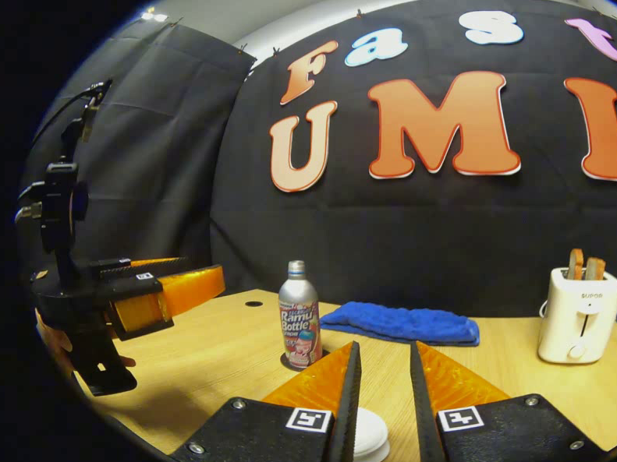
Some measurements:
Seen from the camera, the spot at pixel (505, 107) lies at a depth of 36 cm.
As for the spot at pixel (228, 285) and the spot at pixel (475, 206), the farther away is the spot at pixel (228, 285).
The distance between the lens and the spot at pixel (572, 156) is 27 cm.
The spot at pixel (519, 333) and the spot at pixel (505, 107) sit about 58 cm from each other.
